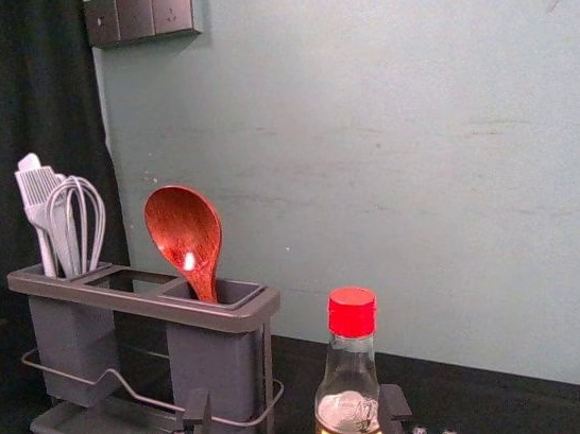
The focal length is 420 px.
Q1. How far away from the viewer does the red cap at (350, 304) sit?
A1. Around 24.9 centimetres.

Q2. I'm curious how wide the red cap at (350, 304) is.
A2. The red cap at (350, 304): about 2.7 centimetres.

